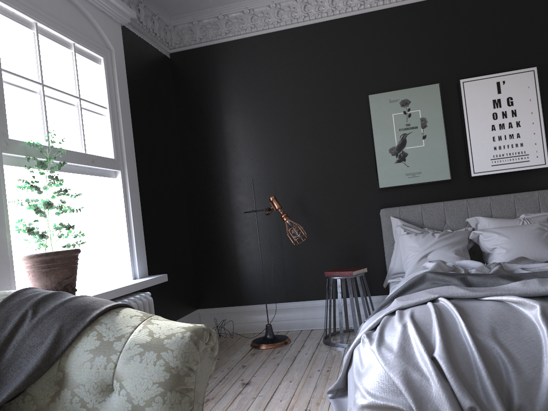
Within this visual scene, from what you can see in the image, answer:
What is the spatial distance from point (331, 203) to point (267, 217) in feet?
2.56

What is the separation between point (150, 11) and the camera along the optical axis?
5371mm

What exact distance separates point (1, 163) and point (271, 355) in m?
2.90

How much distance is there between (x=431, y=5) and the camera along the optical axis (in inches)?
205

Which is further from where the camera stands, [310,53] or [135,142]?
[310,53]

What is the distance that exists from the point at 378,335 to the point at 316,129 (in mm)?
3176

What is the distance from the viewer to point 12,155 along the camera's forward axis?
3.07m

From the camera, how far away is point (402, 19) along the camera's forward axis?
5281 millimetres

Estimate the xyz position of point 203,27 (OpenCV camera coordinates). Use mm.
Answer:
(-852, -2276, 5745)

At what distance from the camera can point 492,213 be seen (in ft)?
16.2

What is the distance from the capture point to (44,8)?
11.5ft

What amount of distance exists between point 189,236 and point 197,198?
1.57 ft

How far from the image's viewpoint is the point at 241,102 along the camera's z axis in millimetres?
5707

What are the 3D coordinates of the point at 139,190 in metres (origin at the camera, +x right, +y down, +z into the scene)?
(-1.35, -0.24, 4.79)

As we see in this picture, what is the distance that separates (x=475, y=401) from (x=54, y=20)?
3.80 metres

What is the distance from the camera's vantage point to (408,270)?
4.53m

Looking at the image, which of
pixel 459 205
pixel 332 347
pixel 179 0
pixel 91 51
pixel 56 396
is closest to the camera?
pixel 56 396

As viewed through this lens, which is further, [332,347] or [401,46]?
[401,46]

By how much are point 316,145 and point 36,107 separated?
3.07 metres

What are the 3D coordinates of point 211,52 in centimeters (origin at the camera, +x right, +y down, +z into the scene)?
(-77, -198, 579)

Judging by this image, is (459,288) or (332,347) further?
(332,347)

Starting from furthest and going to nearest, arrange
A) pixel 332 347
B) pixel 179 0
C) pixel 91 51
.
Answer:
pixel 179 0 > pixel 332 347 > pixel 91 51

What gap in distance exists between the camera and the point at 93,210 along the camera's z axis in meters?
4.43
